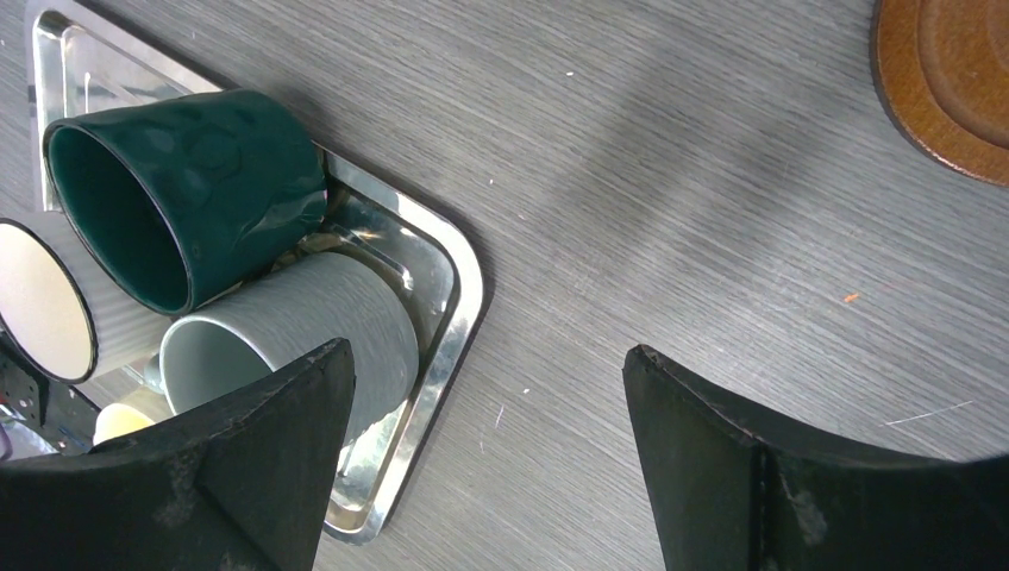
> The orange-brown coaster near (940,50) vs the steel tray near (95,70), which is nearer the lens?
orange-brown coaster
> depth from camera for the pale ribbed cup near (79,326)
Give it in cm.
24.4
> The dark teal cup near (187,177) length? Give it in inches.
4.5
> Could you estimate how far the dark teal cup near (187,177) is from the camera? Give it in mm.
203
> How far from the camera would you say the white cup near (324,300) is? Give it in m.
0.241
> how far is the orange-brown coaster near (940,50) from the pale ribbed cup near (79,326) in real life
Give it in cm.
35.8
